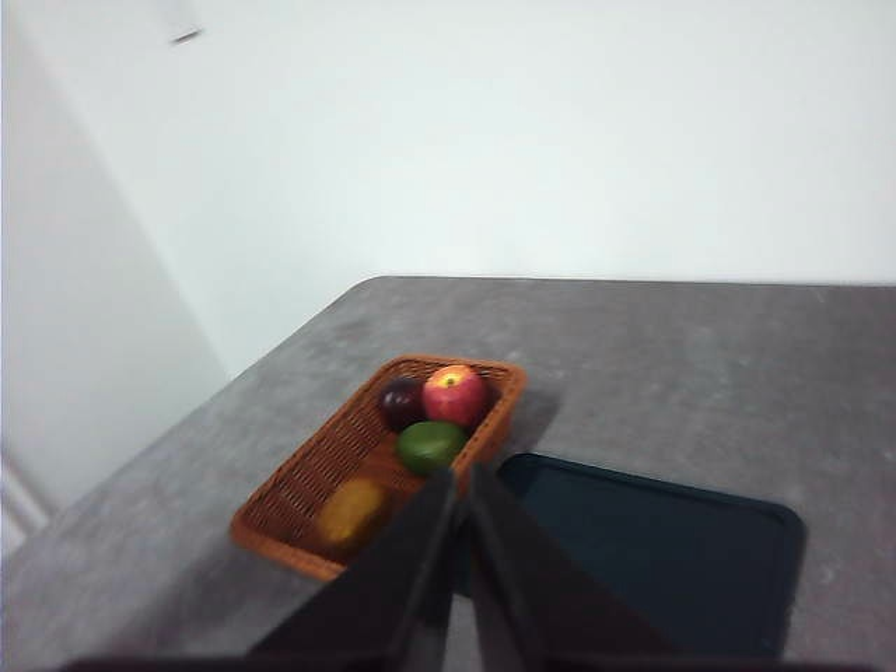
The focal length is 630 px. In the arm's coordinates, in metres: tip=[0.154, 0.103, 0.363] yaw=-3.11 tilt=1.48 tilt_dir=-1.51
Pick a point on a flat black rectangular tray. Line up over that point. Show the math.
Flat black rectangular tray: at (658, 548)
Where the gripper would land: below the image
Offset right in the image ≈ 0.064 m
Offset up in the image ≈ 0.277 m
Image right, in the arm's axes = (cos(yaw), sin(yaw)) = (cos(-3.11), sin(-3.11)) = (-1.000, -0.032)
Image up, in the arm's axes = (-sin(yaw), cos(yaw)) = (0.032, -1.000)
Move = offset right · image right + offset up · image up = 0.064 · (-1.000, -0.032) + 0.277 · (0.032, -1.000) = (-0.055, -0.279) m
New position = tip + move = (0.154, 0.103) + (-0.055, -0.279) = (0.099, -0.176) m
Length of the move = √((-0.055)² + (-0.279)²) = 0.284 m
Lined up already (within 0.02 m)? 0.284 ≥ 0.02, so no
